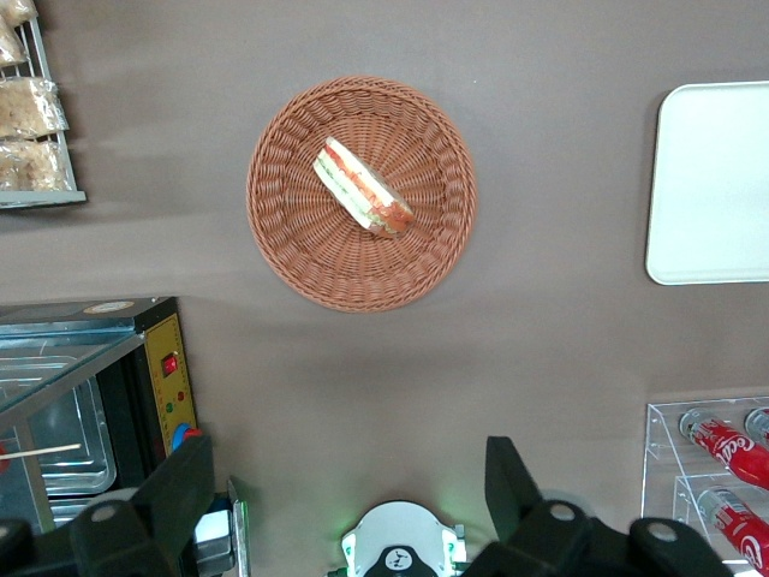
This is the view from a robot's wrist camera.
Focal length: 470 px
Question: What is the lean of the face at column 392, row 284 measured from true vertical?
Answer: approximately 43°

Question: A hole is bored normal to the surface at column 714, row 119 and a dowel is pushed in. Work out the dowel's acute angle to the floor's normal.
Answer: approximately 0°

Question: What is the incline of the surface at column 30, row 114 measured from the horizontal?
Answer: approximately 9°

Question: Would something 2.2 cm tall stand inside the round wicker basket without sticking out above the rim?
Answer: yep

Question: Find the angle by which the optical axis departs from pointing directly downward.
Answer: approximately 13°

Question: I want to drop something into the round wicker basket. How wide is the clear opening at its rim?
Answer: approximately 27.5 cm

